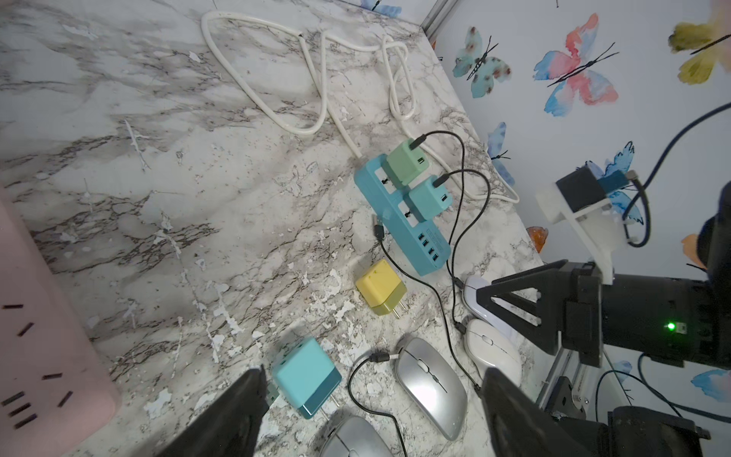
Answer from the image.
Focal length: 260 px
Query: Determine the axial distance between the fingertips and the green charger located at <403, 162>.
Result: 9.9 in
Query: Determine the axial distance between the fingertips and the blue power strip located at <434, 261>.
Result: 8.6 in
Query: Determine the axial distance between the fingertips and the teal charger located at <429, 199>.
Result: 9.2 in
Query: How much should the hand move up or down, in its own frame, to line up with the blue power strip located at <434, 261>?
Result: 3.7 in down
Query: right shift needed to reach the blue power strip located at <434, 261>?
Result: yep
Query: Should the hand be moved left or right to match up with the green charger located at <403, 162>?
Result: right
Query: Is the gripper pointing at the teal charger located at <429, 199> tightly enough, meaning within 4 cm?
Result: nope
